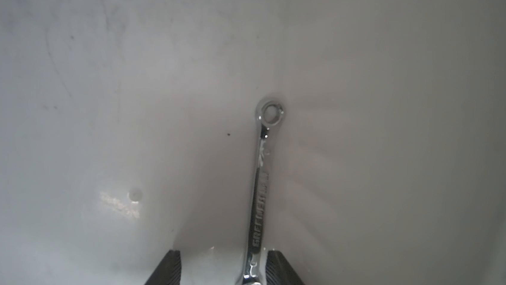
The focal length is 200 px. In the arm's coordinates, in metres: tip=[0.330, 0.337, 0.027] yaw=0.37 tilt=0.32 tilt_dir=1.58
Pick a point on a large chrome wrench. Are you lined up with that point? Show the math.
Large chrome wrench: pixel (270, 112)
Going straight down, the gripper lands at: (224, 244)
Gap right in the image ≈ 0.021 m
Gap up in the image ≈ 0.063 m
Image right, in the arm's axes = (cos(yaw), sin(yaw)) = (cos(0.37), sin(0.37)) = (0.932, 0.362)
Image up, in the arm's axes = (-sin(yaw), cos(yaw)) = (-0.362, 0.932)
Move = gap right × image right + gap up × image up = 0.021 × (0.932, 0.362) + 0.063 × (-0.362, 0.932) = (-0.003, 0.066) m
New position = tip + move = (0.330, 0.337) + (-0.003, 0.066) = (0.327, 0.403) m
Length of the move = √((-0.003)² + 0.066²) = 0.066 m
Lined up (within 0.02 m)? 0.066 ≥ 0.02, so no
